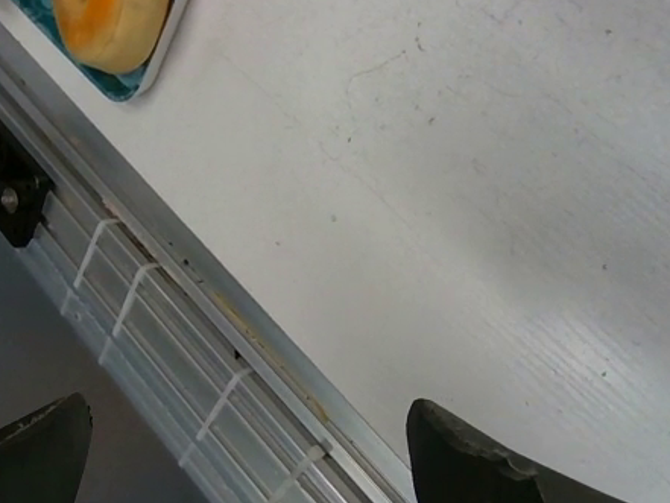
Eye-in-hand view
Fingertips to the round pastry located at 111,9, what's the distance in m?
0.245

